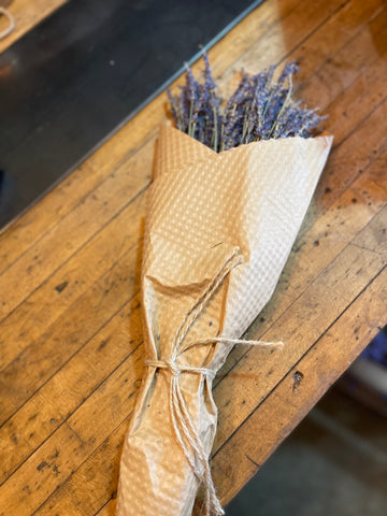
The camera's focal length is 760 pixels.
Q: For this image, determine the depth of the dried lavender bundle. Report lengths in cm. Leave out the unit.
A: 63.7
